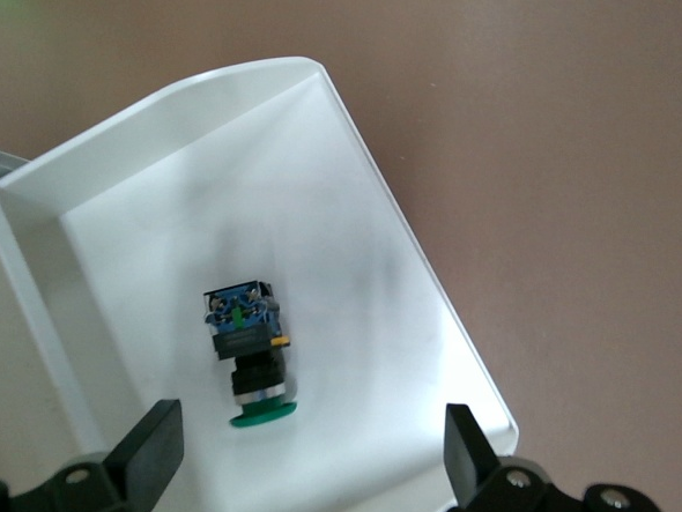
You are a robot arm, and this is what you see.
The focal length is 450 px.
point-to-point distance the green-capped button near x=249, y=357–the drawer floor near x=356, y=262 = 0.08 m.
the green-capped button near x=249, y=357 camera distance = 0.25 m.
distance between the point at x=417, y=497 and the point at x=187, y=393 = 0.15 m.
